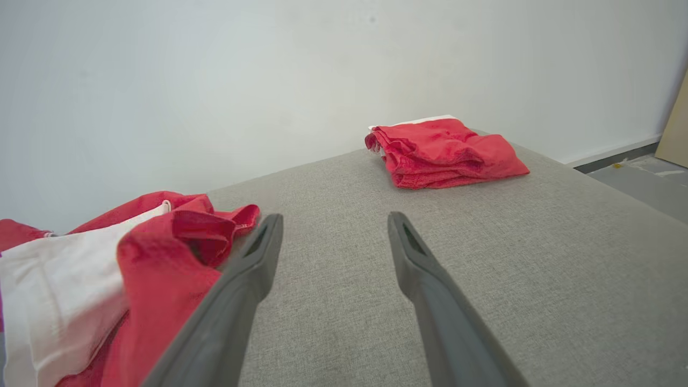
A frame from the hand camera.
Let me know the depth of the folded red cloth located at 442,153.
Roughly 0.279 metres
